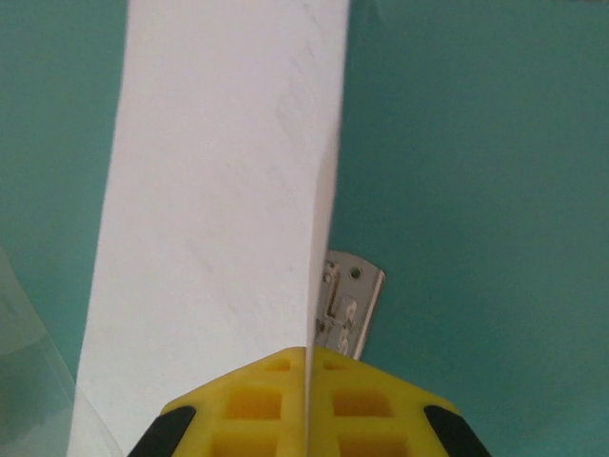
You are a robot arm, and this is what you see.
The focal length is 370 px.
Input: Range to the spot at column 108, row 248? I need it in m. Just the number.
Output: 0.186
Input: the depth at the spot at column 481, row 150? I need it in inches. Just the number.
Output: 5.3
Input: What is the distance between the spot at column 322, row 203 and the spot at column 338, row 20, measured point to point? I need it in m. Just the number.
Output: 0.074
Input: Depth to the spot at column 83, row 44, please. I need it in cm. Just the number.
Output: 20.1
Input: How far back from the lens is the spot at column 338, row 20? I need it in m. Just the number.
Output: 0.148
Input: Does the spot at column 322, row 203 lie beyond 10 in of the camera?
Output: nope
